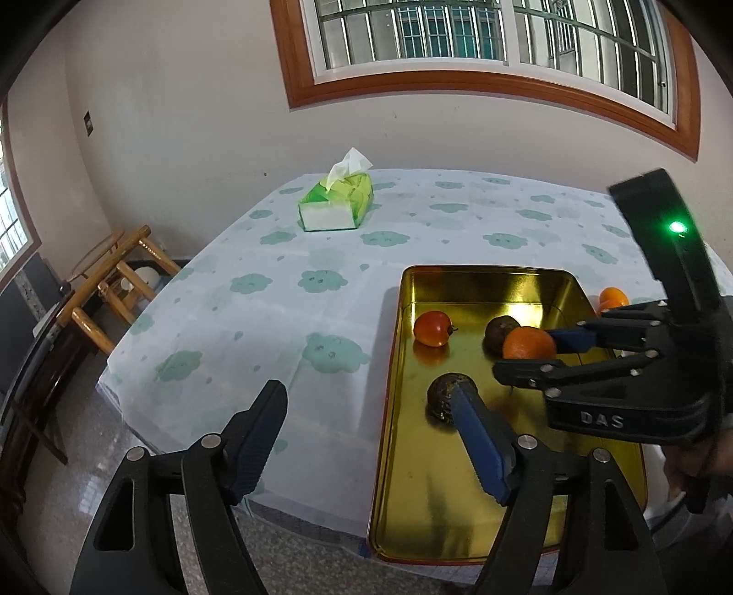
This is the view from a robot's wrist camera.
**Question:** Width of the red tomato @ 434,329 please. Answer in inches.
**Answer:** ~1.3 inches.

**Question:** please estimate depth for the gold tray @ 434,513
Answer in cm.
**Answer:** ~14.5 centimeters.

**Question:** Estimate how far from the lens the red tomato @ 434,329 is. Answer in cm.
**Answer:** ~23.2 centimeters.

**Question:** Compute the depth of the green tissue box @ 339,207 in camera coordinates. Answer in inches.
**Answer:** ~16.2 inches.

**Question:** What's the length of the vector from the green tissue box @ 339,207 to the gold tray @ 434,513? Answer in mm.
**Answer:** ~403 millimeters.

